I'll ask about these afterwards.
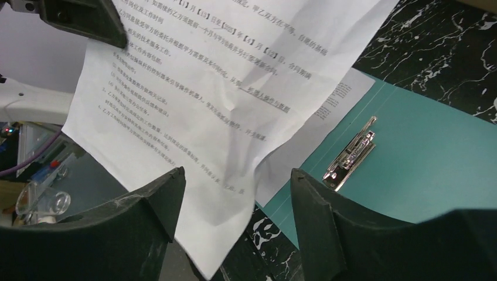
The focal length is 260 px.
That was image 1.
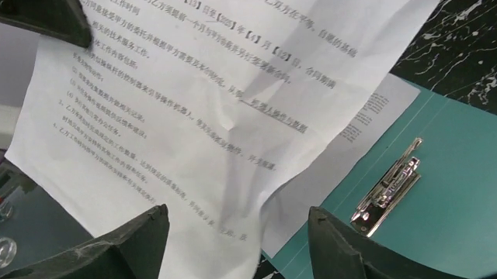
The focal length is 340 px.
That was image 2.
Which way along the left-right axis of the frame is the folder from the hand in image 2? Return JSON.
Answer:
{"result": "right"}
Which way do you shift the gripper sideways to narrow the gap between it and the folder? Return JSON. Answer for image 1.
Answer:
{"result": "right"}
